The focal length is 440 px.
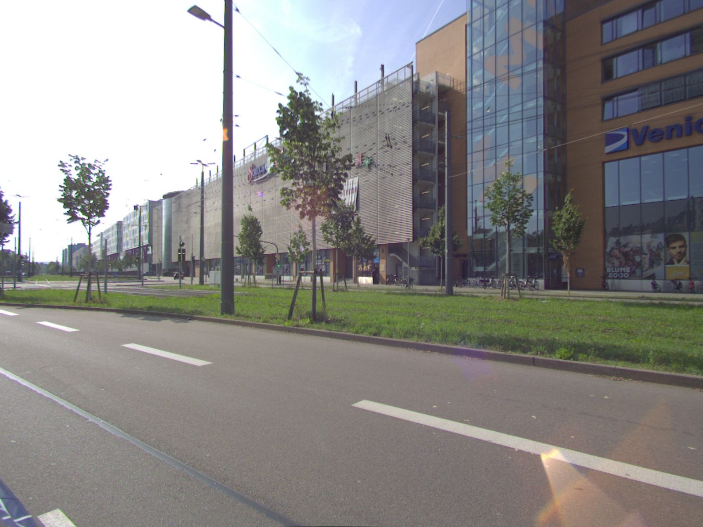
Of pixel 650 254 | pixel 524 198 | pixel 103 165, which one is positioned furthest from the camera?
pixel 650 254

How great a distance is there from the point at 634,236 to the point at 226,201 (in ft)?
114

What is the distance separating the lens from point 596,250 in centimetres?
3753

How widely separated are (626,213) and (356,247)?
886 inches

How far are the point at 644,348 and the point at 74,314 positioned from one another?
52.4 feet

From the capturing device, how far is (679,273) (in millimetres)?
33356

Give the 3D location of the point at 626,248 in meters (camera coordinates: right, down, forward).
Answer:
(22.08, -1.18, 36.08)

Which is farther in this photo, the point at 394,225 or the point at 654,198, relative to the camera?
the point at 394,225

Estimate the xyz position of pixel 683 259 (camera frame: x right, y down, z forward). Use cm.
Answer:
(2436, -29, 3312)

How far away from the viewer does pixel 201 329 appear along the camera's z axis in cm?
1039

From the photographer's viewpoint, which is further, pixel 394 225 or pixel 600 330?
pixel 394 225

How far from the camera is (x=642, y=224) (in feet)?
116

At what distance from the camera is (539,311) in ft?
54.3

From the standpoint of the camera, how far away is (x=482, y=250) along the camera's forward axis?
4240cm

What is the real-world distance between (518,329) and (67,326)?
11.6 metres

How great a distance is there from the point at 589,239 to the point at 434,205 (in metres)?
16.1

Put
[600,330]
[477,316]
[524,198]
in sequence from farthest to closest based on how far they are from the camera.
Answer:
[524,198] > [477,316] > [600,330]

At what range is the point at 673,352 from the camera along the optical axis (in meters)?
7.21

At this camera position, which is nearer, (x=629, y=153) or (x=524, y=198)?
(x=524, y=198)

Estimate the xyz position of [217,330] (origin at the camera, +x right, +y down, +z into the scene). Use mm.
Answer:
(-3190, 1539, 10287)

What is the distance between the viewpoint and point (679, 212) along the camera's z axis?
33377 mm

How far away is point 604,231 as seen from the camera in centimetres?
3727

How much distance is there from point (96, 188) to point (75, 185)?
1.16 meters
